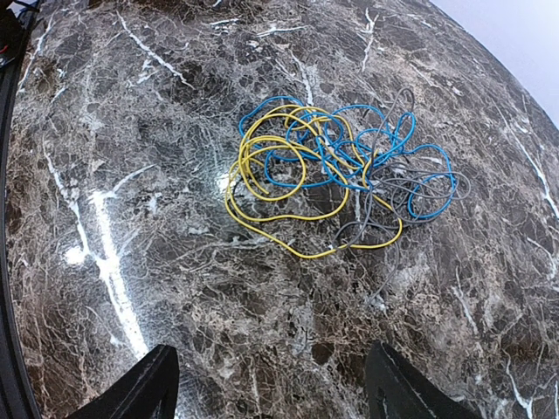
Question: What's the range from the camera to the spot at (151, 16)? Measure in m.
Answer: Approximately 0.356 m

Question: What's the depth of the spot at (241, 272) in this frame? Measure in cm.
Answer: Approximately 21.4 cm

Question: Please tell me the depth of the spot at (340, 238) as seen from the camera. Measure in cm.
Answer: Approximately 22.6 cm

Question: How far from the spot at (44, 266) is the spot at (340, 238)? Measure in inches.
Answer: Approximately 10.0 in

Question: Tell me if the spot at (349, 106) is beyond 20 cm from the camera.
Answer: Yep

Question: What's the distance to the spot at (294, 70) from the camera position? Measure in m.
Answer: Approximately 0.300 m

